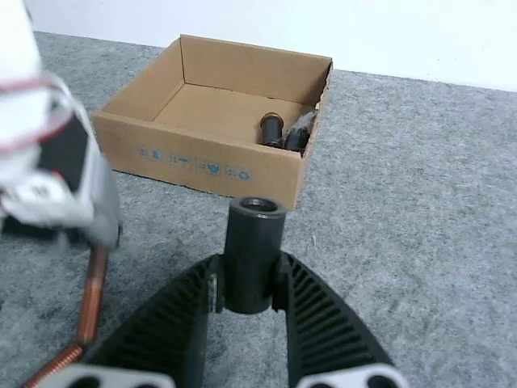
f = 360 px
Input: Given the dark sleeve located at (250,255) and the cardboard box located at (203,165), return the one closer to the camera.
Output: Looks like the dark sleeve.
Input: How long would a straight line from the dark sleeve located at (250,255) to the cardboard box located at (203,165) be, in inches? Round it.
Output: Roughly 6 inches in a straight line.
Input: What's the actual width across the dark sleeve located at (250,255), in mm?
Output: roughly 17 millimeters
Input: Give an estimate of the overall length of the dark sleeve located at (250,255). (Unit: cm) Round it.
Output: Probably 4 centimeters.
